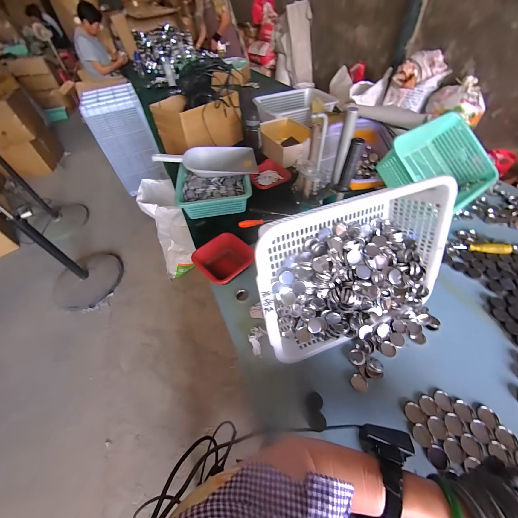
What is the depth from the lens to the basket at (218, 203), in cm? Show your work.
Edges: (175, 192), (252, 192)
Real span across the line of sight: about 30.4 cm
Span in the image = 252 - 175 = 77 px
Focal length: about 230 px
Distance = focal length * real span / span in the image = 230 * 30.4 / 77 = 90.8 cm
